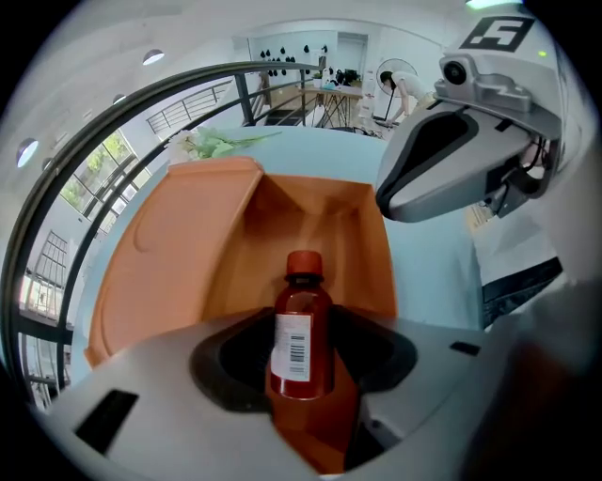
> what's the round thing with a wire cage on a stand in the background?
an electric fan
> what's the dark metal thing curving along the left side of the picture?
a railing
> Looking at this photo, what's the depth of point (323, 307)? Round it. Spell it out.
nine centimetres
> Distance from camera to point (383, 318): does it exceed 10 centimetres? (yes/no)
no
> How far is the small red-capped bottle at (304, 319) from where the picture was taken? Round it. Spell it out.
nine centimetres
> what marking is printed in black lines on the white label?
a barcode
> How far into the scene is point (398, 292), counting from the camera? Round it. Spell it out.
fourteen centimetres
